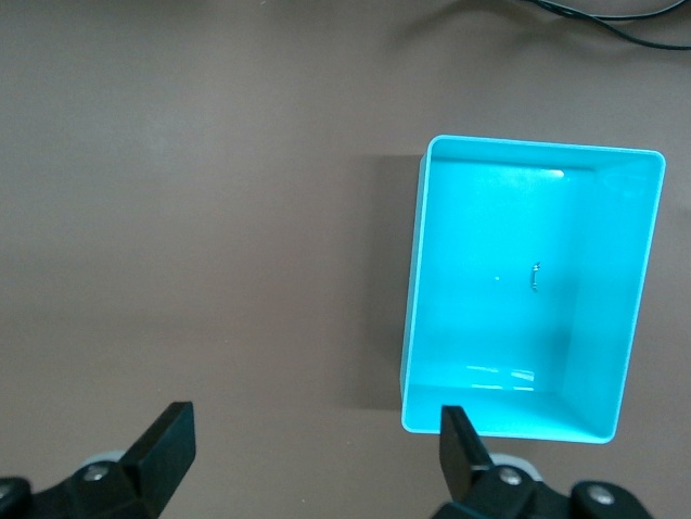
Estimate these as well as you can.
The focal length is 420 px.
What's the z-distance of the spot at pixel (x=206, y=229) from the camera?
0.532 metres
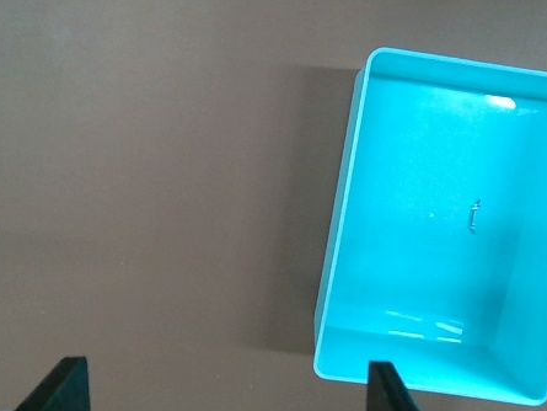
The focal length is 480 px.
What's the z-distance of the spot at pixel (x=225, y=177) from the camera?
0.537 metres
